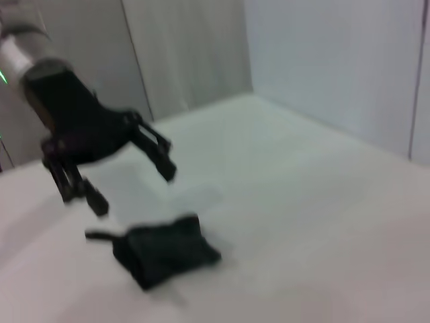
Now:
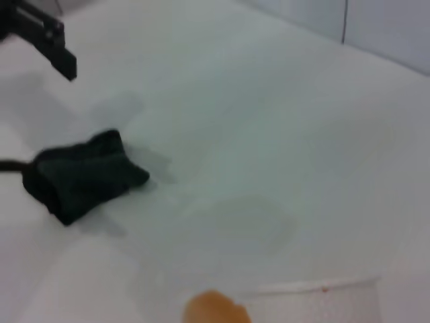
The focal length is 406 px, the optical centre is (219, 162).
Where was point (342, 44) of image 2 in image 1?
[408, 159]
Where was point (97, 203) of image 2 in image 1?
[172, 275]
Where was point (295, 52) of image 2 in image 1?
[362, 162]
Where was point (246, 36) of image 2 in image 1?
[316, 145]
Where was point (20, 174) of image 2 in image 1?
[111, 244]
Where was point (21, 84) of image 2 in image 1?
[122, 171]
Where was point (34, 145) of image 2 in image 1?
[126, 221]
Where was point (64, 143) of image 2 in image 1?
[151, 222]
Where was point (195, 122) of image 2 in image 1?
[264, 215]
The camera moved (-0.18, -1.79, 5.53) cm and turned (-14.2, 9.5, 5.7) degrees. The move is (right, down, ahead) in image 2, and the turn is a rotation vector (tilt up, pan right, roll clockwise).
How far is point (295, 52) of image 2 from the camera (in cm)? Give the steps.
In image 1: (362, 162)
Lens distortion: small
With the camera's turn undone = (362, 162) rotated by (14.2, -9.5, -5.7) degrees = (288, 50)
Shift in x = 288 - 295 = -7 px, too small to triangulate
Estimated depth ~ 51.5 cm
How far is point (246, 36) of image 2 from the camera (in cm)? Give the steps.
In image 1: (316, 145)
Lens distortion: small
With the camera's turn undone = (316, 145) rotated by (14.2, -9.5, -5.7) degrees = (242, 36)
Shift in x = 242 - 246 = -4 px, too small to triangulate
Estimated depth ~ 55.7 cm
